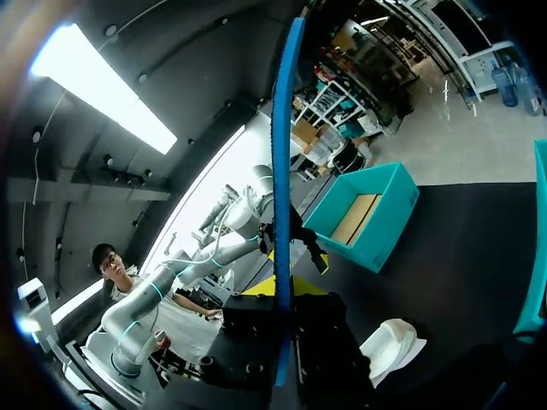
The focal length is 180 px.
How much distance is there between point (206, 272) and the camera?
2.049 ft

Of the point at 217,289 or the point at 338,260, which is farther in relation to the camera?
the point at 217,289

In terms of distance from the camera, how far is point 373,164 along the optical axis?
99.40 inches

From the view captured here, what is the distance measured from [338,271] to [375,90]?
339.5 centimetres

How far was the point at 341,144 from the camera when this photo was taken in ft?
5.17

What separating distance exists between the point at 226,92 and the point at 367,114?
3414 mm

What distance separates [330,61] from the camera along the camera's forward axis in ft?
7.16

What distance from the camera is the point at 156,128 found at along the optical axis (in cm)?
146.4

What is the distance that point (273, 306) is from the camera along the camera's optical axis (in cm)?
7.4

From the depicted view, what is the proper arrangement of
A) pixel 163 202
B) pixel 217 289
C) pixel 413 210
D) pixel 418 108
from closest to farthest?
pixel 413 210, pixel 217 289, pixel 418 108, pixel 163 202

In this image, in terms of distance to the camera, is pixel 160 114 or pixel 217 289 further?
pixel 160 114

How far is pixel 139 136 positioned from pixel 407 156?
3.12m

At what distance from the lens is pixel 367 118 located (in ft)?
8.88

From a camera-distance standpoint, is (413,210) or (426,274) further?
(413,210)

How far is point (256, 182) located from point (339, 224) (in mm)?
467

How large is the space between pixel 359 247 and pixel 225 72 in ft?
14.06

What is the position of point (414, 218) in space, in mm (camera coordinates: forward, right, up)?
(432, 382, -23)

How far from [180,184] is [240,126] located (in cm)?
228.7

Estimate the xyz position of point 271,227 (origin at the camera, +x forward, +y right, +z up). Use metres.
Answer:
(0.329, -0.026, -0.032)

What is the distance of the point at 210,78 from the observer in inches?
107.10

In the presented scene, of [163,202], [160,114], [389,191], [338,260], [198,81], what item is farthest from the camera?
[163,202]

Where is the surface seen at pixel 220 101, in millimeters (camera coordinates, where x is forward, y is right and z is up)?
(3862, -1691, 2863)

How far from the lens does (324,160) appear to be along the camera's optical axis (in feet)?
8.93
